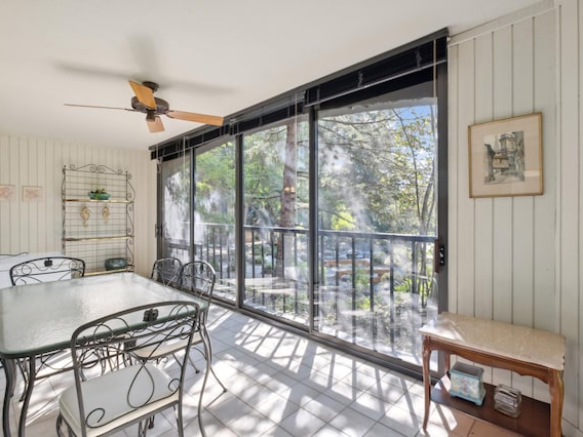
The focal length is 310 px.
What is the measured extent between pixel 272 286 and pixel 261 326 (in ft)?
1.59

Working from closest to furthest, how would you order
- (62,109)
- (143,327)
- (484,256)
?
1. (143,327)
2. (484,256)
3. (62,109)

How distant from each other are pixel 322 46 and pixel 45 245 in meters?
5.20

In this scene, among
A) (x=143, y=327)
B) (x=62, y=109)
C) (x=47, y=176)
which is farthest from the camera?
(x=47, y=176)

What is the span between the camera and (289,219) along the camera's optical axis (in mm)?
3485

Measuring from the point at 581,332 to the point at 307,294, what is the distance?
87.4 inches

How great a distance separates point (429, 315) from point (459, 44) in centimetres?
195

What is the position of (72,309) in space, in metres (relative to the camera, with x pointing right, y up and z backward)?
(-1.31, -0.55, -1.91)

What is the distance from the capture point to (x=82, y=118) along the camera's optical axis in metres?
3.97

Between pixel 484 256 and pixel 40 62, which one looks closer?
pixel 484 256

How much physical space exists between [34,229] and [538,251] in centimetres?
625

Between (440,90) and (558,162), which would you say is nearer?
(558,162)

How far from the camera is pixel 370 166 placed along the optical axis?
266 cm

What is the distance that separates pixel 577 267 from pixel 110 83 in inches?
147

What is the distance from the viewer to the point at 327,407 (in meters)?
2.04

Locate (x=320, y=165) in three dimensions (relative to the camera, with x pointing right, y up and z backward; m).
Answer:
(0.29, 0.52, -3.05)

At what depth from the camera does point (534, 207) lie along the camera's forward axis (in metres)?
1.80

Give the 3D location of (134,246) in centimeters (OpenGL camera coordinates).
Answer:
(-291, -53, -590)

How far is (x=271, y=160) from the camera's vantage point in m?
3.64

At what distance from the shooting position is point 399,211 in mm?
2483

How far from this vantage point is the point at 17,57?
2.45 metres

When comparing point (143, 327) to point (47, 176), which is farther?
point (47, 176)

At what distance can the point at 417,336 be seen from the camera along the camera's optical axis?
245cm
